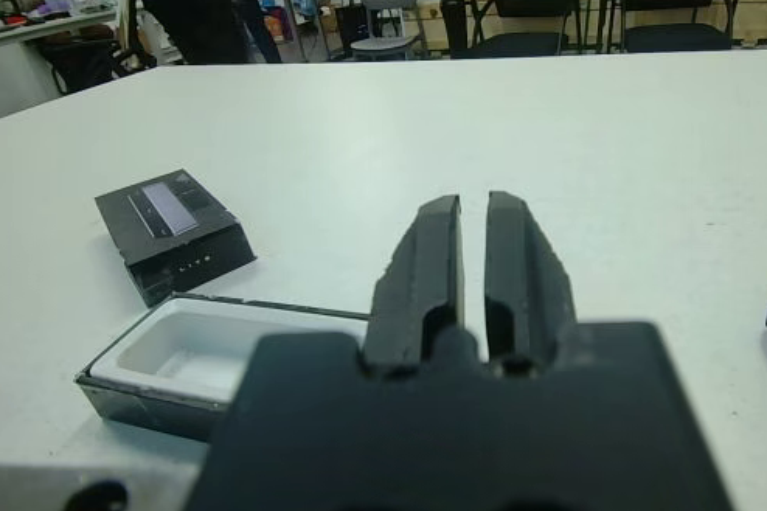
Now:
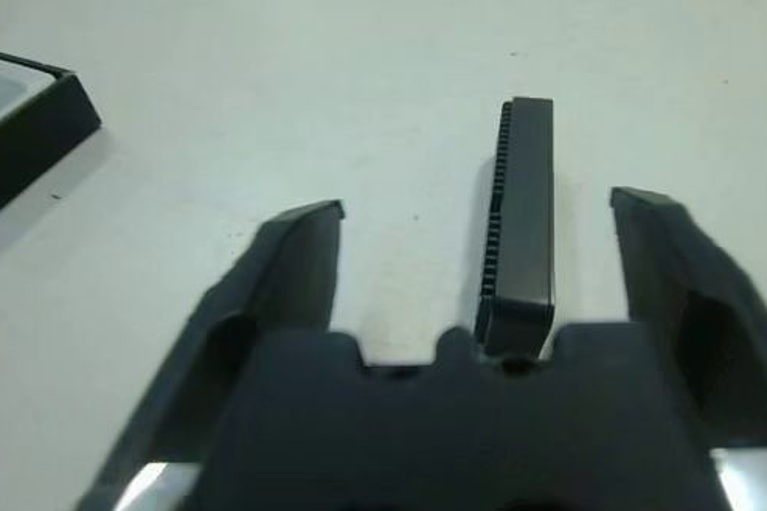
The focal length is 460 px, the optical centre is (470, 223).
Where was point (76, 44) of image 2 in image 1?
[346, 285]
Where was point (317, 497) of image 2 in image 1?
on the gripper
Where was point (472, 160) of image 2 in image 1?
[742, 338]
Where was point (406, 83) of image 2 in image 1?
[630, 270]
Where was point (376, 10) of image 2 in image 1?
[563, 208]
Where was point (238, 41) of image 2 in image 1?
[470, 259]
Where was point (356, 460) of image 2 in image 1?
on the gripper
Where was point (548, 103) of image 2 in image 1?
out of view
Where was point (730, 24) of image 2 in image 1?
out of view
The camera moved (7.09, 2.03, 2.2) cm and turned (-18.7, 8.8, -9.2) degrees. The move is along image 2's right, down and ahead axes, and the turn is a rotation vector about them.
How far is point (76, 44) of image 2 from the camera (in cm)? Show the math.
Same point in image 1: (346, 285)
Lens distortion: small
With the camera's turn undone = (346, 285) rotated by (18.7, -8.8, 9.2) degrees = (267, 104)
Shift in x = 267 − 76 = 191 px
Pixels from centre = 267 − 470 = -203 px
Depth = (focal length × move right − pixels from centre × move ahead) ÷ shift = (460 × 7.09 − (-203) × 2.2) ÷ 191 = (3261.4 − (-446.6)) ÷ 191 = 3708 ÷ 191 = 19.4 cm
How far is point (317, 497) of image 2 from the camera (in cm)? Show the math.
Same point in image 1: it moves with the camera, so can't triangulate
Estimated depth ≈ 4.4 cm
